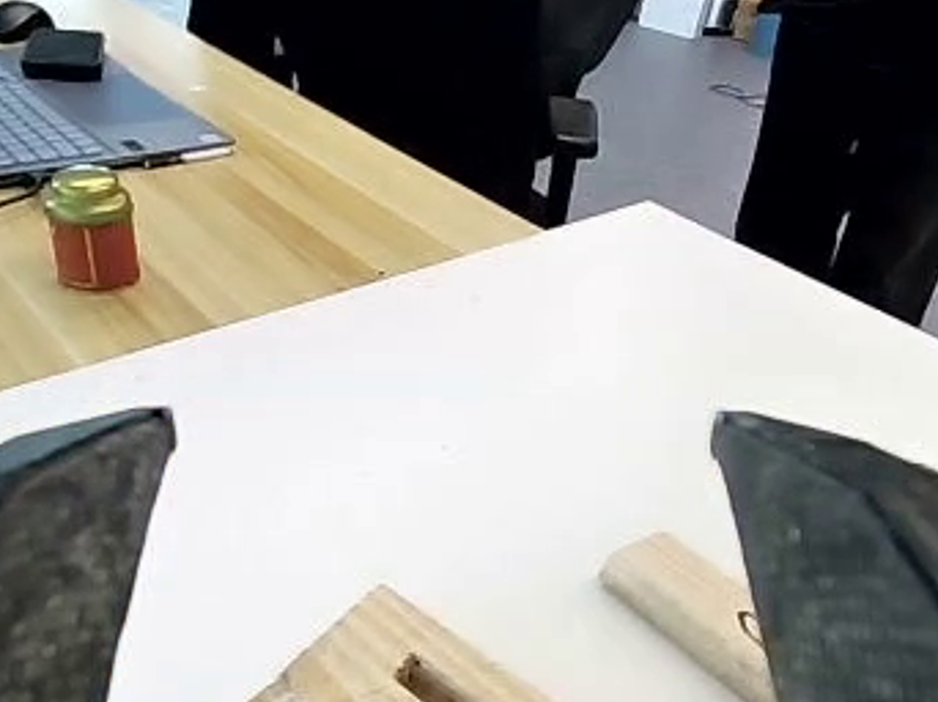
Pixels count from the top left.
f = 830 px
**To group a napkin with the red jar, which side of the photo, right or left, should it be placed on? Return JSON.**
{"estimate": "left"}

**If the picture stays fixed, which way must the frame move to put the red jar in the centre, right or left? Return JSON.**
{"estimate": "left"}

